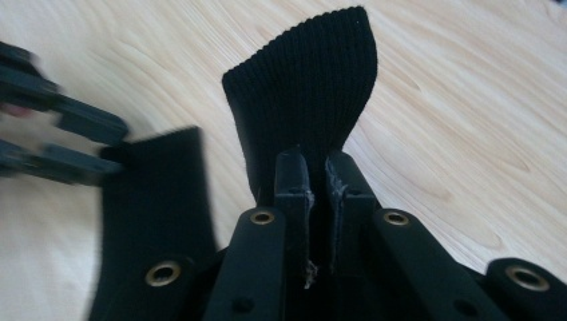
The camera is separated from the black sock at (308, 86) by 10.3 centimeters.
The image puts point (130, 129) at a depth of 22.3 centimeters.
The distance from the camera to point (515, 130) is 22.6 centimeters.
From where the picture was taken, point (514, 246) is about 18.8 centimeters away.
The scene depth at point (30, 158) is 15.5 centimeters.
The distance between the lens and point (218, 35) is 26.7 centimeters.
